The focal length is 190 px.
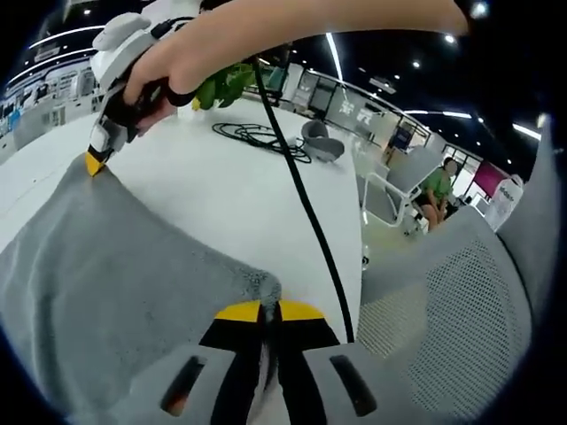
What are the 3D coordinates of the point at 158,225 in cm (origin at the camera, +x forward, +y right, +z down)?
(16.4, -12.0, 1.0)

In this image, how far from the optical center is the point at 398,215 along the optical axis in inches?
39.99

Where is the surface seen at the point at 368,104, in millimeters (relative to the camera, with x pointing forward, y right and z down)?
(4658, 2922, -3528)

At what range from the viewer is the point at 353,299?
18.5 cm

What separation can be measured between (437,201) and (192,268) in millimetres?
2777

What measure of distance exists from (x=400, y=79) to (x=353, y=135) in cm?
250.9

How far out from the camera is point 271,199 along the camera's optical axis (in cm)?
29.2

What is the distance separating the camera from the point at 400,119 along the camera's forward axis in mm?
4469

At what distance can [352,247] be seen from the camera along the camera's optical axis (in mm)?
259

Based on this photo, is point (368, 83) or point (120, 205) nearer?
point (120, 205)

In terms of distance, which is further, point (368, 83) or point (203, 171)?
point (368, 83)

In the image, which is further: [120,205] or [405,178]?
[405,178]

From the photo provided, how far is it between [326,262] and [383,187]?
1416 millimetres

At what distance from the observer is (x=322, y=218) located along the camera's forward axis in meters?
0.295

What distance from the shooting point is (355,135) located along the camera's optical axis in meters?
5.090

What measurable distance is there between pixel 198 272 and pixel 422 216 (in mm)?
2953

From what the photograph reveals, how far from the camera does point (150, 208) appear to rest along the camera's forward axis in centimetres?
19.8
